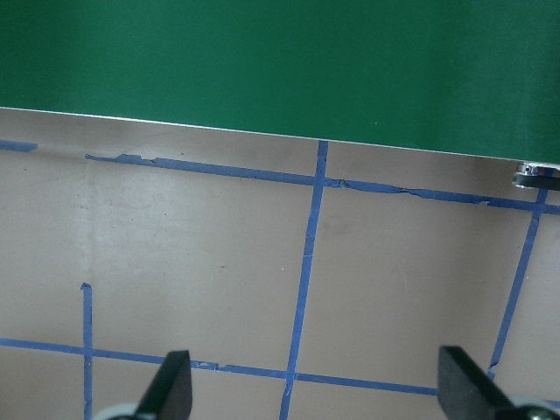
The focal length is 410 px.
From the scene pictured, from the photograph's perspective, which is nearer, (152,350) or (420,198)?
(420,198)

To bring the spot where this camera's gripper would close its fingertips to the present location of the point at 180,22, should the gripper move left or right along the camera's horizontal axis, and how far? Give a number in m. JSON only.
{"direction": "left", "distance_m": 0.094}

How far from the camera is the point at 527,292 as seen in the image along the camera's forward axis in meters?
0.46

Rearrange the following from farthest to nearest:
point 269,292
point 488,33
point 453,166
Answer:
point 269,292 → point 453,166 → point 488,33

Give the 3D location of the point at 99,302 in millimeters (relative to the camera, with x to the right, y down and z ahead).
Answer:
(-212, 107, 473)

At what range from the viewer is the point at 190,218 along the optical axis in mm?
447

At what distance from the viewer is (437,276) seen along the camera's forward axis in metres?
0.46

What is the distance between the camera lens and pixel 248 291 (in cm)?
46.6

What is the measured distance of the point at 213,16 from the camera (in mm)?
329

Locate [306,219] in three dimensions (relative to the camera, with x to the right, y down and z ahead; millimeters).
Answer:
(27, 10, 444)

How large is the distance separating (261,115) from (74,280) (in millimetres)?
299

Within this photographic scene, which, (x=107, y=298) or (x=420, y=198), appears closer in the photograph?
(x=420, y=198)

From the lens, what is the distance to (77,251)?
1.504 feet

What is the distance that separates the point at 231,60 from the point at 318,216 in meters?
0.19

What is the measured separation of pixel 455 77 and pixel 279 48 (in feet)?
0.48

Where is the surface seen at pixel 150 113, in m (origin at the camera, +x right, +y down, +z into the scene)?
(-0.111, -0.082, 0.347)

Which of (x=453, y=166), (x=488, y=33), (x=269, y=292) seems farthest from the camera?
(x=269, y=292)

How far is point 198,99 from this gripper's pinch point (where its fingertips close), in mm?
252

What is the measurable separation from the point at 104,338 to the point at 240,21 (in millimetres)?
386

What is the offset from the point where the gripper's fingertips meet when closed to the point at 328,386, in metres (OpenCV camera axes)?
(0.045, 0.156, 0.333)

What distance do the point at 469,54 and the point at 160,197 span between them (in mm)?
325

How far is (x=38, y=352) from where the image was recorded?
49.1cm

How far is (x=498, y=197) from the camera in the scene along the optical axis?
43.3cm

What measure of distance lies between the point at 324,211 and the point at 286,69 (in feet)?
0.53

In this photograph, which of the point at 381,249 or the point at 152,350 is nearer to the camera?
the point at 381,249

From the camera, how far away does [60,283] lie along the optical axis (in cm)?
46.8

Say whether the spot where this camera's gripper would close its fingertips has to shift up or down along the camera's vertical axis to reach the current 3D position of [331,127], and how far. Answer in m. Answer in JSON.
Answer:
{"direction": "up", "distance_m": 0.128}
